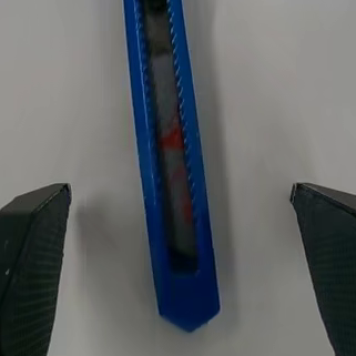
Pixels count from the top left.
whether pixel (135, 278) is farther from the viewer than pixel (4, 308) Yes.
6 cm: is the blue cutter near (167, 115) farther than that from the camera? Yes.
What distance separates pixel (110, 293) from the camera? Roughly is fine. Roughly 11 cm from the viewpoint.
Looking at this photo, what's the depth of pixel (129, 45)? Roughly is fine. Around 11 cm.
